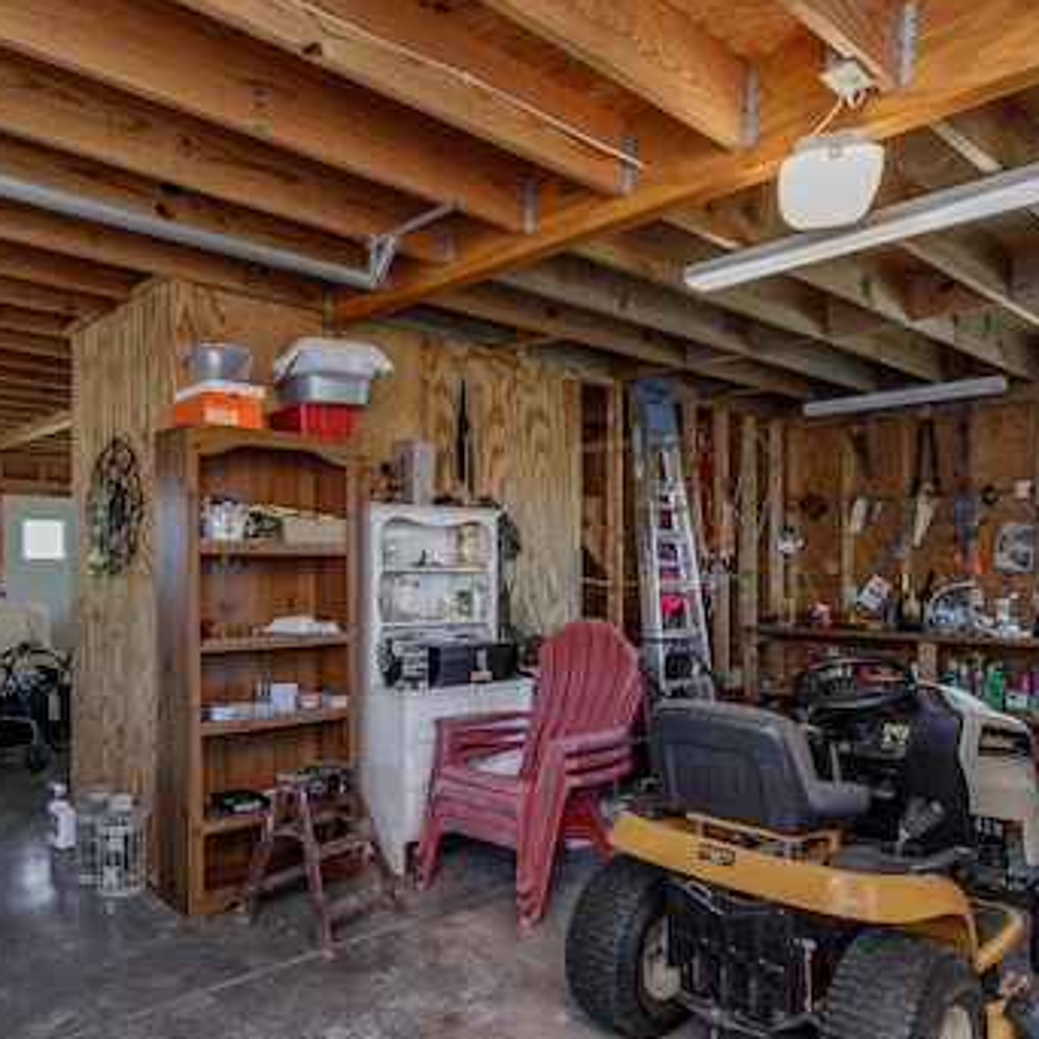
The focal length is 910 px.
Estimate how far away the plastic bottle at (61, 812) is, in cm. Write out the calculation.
Opposite edges: (60, 781), (62, 851)
Real span ~ 33.0 cm
Span in the image = sqrt((62 - 60)**2 + (851 - 781)**2) = 70 px
Depth = focal length * real span / span in the image = 910 * 33.0 / 70 = 429.0 cm
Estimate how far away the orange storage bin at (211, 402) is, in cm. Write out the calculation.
Opposite edges: (169, 405), (265, 408)
Real span ~ 38.8 cm
Span in the image = sqrt((265 - 169)**2 + (408 - 405)**2) = 96 px
Depth = focal length * real span / span in the image = 910 * 38.8 / 96 = 367.8 cm
